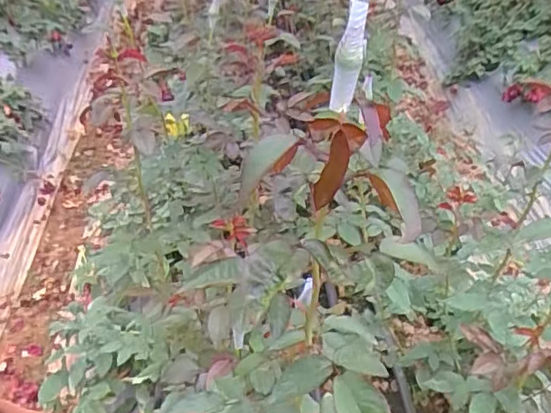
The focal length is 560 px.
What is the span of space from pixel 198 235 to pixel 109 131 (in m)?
1.949

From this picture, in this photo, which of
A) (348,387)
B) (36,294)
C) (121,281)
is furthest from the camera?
(36,294)

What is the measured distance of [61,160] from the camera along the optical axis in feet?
8.717

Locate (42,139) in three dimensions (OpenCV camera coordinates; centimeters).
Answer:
(-111.9, -32.1, 272.9)

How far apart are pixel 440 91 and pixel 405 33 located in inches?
12.48

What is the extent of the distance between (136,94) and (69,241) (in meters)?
1.203

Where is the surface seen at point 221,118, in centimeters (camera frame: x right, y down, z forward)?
(-11.7, -19.2, 122.5)

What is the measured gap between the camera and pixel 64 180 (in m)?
2.428

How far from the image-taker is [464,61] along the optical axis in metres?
2.432

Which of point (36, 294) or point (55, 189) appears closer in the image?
point (36, 294)

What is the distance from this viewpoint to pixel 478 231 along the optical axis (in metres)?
0.802

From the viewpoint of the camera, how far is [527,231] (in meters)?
0.558

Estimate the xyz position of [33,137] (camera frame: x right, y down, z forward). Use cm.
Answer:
(-115.6, -33.0, 271.9)

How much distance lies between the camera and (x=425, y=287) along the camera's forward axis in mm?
843

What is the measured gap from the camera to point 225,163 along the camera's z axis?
108.9 centimetres

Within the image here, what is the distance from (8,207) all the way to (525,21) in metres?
2.185

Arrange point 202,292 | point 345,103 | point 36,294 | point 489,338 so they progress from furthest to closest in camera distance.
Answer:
1. point 36,294
2. point 202,292
3. point 489,338
4. point 345,103

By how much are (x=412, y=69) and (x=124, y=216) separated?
174.0cm

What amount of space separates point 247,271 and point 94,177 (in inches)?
86.10

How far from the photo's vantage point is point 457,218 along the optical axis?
0.817 m

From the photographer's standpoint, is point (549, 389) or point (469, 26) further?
point (469, 26)

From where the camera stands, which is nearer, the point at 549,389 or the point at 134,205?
the point at 549,389

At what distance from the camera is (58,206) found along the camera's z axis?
7.743ft
